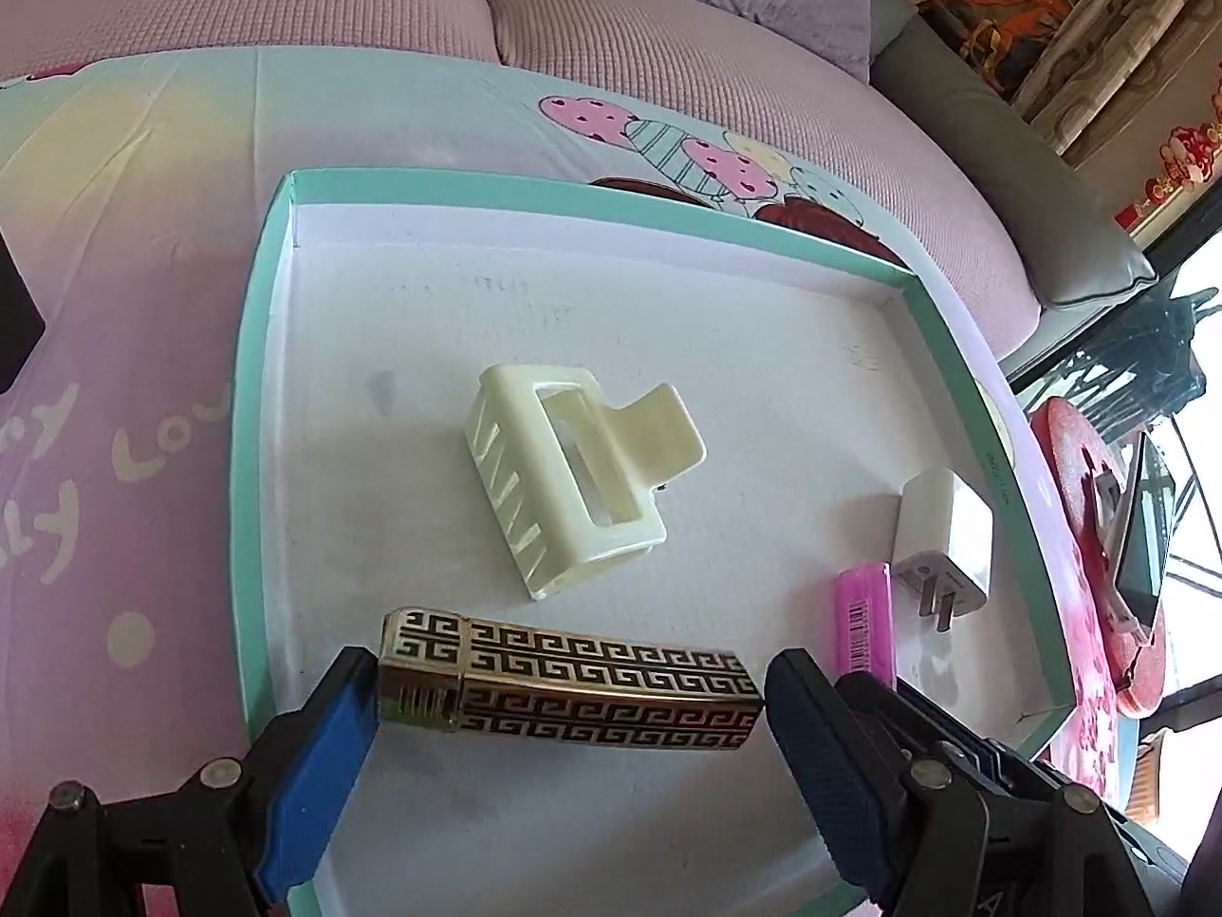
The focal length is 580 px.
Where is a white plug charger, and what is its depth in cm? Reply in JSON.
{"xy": [948, 551], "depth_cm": 17.2}
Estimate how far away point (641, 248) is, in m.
0.205
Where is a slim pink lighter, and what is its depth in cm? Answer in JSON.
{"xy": [861, 625], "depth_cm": 16.6}
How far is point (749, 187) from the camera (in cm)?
28.0
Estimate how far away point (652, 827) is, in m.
0.132
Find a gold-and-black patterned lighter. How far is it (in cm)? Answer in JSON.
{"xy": [593, 686], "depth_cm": 10.7}
